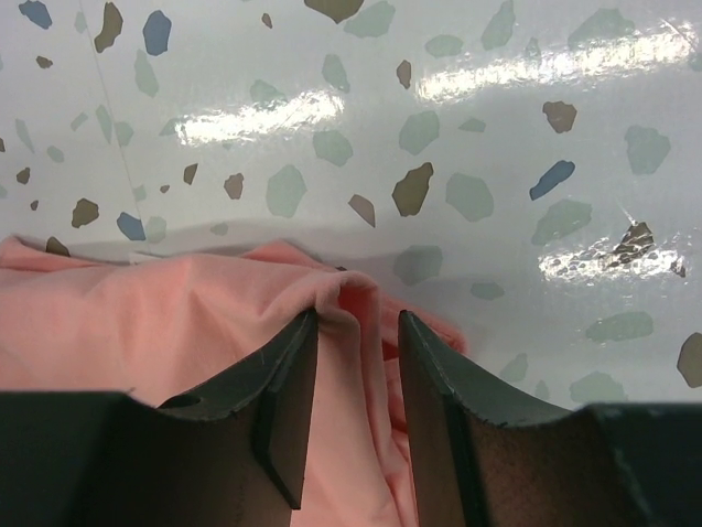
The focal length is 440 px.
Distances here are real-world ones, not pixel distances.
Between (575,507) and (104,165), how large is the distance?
0.689 feet

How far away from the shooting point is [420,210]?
15.6 centimetres

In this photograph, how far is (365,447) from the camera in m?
0.166

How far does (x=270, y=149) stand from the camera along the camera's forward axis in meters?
0.166

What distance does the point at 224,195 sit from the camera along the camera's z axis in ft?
0.583

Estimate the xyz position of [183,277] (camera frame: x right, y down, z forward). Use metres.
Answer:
(-0.061, 0.005, 0.158)

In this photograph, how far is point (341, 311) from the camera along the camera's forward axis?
15.1cm

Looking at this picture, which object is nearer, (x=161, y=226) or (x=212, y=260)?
(x=212, y=260)

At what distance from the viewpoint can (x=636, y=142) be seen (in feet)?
0.430

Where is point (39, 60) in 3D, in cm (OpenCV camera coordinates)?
(-13.1, -8.5, 18.4)

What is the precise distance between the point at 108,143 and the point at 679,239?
0.219 meters

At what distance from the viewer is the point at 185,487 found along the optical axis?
47 millimetres

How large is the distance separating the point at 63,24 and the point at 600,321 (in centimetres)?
23.5

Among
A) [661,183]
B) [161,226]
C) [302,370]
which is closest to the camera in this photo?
[302,370]

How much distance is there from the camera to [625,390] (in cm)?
15.4

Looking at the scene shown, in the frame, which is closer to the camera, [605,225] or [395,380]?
[605,225]

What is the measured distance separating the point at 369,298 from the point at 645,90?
4.24 inches

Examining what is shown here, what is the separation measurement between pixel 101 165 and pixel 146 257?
0.043 m

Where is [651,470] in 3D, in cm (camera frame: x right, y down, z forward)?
(2.1, 1.5, 3.0)

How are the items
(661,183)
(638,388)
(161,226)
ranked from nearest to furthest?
(661,183) < (638,388) < (161,226)

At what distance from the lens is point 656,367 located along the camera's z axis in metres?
0.148

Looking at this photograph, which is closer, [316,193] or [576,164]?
[576,164]

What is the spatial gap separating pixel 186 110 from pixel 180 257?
0.191ft
